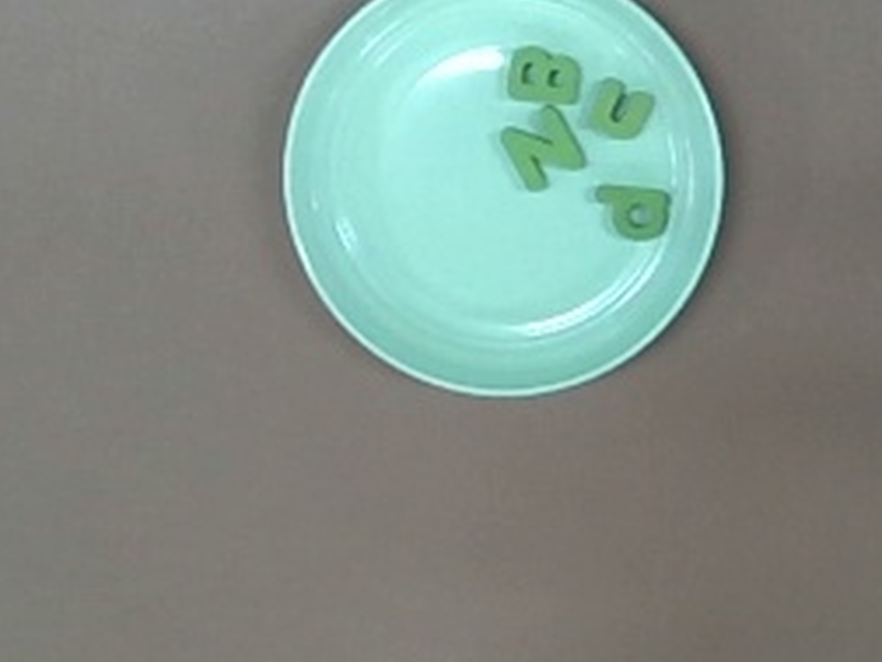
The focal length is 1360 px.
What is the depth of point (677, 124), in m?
0.621
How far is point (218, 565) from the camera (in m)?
0.682
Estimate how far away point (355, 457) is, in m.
0.669
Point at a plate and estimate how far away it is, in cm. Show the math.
Pixel: (502, 138)
Opposite edges: (285, 176), (722, 176)
Size in the image = 722 - 285 = 437 px
True size: about 19.9 cm
Distance from the camera = focal length * true size / size in the image = 1360 * 19.9 / 437 = 61.9 cm
